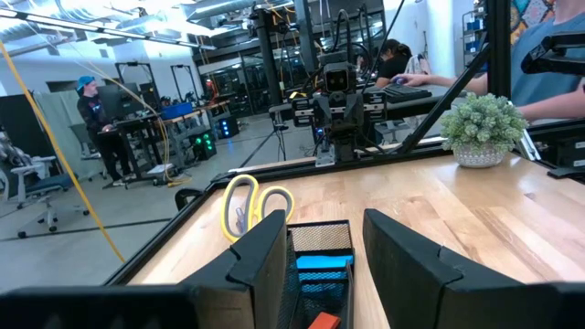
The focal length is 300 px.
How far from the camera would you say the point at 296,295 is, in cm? 32.0 cm
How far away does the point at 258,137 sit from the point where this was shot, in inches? 228.9 in
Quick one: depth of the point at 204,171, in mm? 4461 mm
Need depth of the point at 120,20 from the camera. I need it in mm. 4658 mm
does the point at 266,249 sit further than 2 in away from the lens yep
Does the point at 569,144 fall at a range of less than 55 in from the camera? yep
